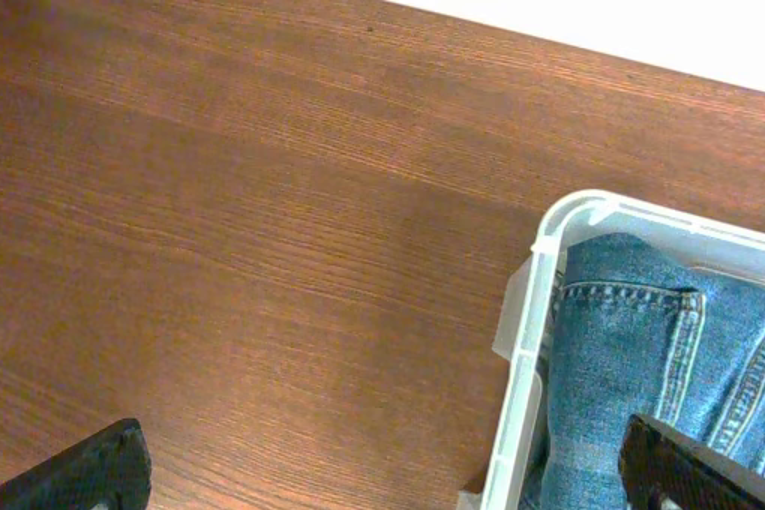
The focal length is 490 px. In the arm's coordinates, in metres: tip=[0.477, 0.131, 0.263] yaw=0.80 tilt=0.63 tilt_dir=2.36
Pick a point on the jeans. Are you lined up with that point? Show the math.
Jeans: at (684, 345)
Spot straight below the gripper: (385, 378)
Offset right in the picture ≈ 0.151 m
Offset up in the picture ≈ 0.023 m
Picture right, in the arm's axes = (cos(yaw), sin(yaw)) = (cos(0.80), sin(0.80)) = (0.697, 0.717)
Picture up, in the arm's axes = (-sin(yaw), cos(yaw)) = (-0.717, 0.697)
Move = offset right × picture right + offset up × picture up = 0.151 × (0.697, 0.717) + 0.023 × (-0.717, 0.697) = (0.089, 0.124) m
New position = tip + move = (0.477, 0.131) + (0.089, 0.124) = (0.566, 0.255) m
Distance to move = √(0.089² + 0.124²) = 0.153 m
Lined up (within 0.02 m)? 0.153 ≥ 0.02, so no
